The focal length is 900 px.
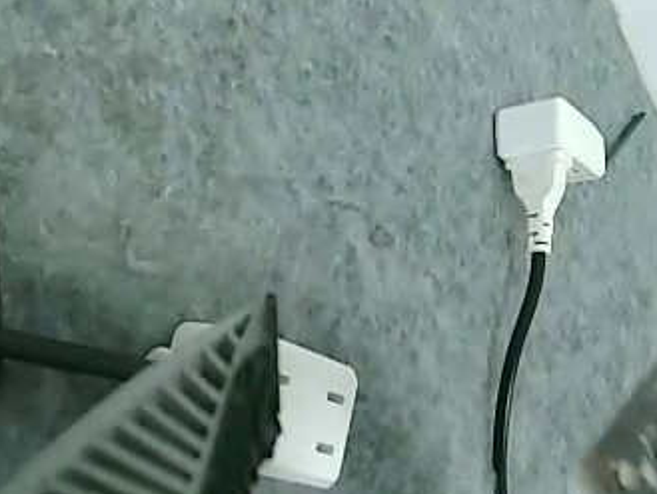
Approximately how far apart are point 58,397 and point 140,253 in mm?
35

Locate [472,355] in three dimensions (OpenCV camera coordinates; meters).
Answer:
(0.050, 0.037, 0.316)

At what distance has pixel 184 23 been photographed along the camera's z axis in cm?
21.8

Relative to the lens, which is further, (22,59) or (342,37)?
(342,37)

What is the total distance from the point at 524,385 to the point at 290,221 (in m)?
0.147

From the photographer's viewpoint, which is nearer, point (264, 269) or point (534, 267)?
point (264, 269)

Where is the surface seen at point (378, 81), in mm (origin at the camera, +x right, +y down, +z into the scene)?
(16, -53, 286)

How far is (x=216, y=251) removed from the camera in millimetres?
219

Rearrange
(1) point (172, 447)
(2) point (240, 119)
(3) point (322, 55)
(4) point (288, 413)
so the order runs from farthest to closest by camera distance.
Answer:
1. (3) point (322, 55)
2. (2) point (240, 119)
3. (4) point (288, 413)
4. (1) point (172, 447)

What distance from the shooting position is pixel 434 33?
12.51 inches

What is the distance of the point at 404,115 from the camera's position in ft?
0.972

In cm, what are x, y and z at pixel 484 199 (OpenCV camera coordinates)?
(5.9, -1.8, 33.5)

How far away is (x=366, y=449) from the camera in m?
0.260

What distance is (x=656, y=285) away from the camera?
1.579 feet

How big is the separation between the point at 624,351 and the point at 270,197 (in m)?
0.260

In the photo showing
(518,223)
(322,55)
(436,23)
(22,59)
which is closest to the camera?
(22,59)

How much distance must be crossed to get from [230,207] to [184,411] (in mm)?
125

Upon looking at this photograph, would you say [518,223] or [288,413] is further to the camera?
[518,223]

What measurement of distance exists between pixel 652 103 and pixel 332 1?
0.306m

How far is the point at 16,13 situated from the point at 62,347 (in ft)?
0.220

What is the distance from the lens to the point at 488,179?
340 millimetres

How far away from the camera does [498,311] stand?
13.18 inches

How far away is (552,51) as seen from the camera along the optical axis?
0.403m
